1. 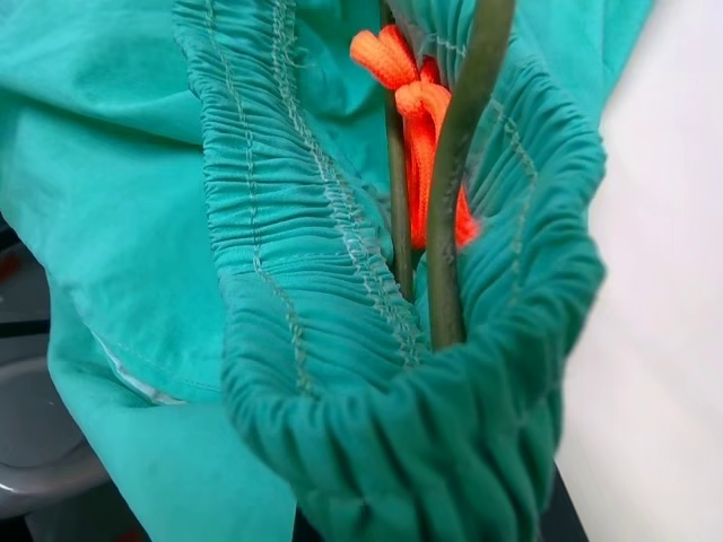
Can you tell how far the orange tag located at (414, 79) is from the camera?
10.1 cm
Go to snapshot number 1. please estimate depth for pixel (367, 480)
6.3 cm
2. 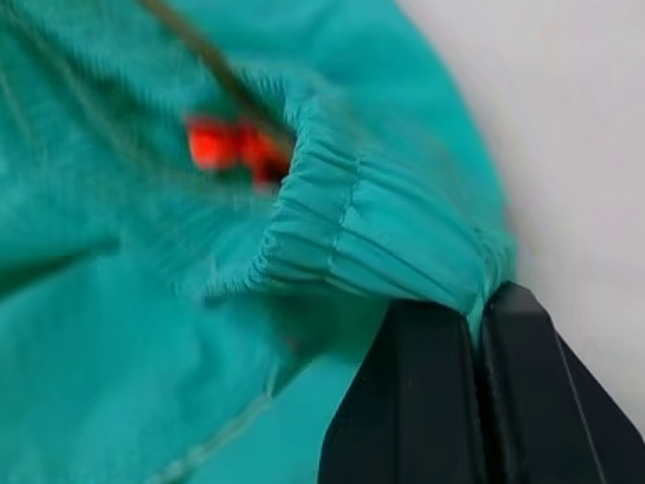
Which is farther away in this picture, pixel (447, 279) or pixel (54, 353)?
pixel (54, 353)
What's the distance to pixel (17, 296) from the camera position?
17.0 cm
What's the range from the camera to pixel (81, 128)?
18.0 cm
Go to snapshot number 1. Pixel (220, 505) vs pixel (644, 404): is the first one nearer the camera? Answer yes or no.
yes
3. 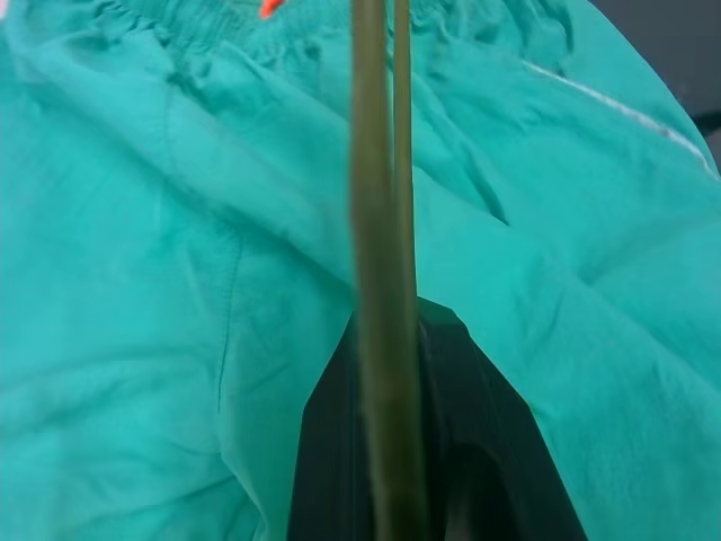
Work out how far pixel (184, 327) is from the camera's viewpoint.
14.9 cm
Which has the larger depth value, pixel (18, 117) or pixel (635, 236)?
pixel (18, 117)
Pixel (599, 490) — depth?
10.4 cm
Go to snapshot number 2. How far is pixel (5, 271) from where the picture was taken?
17.4 cm
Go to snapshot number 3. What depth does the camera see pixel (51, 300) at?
16.5 cm
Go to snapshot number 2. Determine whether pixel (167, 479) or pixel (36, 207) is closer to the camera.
pixel (167, 479)
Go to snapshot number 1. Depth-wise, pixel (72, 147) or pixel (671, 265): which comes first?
pixel (72, 147)
